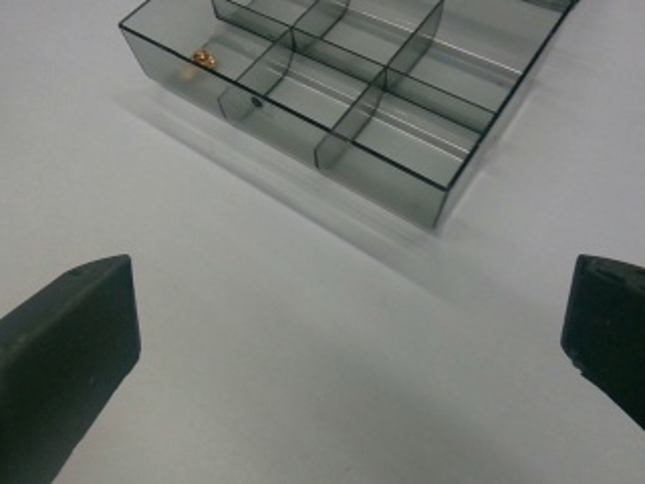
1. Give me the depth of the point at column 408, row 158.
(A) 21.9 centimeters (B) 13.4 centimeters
(A) 21.9 centimeters
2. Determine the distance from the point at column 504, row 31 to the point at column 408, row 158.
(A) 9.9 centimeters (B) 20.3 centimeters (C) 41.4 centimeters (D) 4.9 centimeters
(A) 9.9 centimeters
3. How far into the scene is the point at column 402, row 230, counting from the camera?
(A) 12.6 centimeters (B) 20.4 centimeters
(B) 20.4 centimeters
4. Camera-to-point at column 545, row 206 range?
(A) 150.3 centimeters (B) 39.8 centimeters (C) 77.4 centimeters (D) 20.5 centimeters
(D) 20.5 centimeters
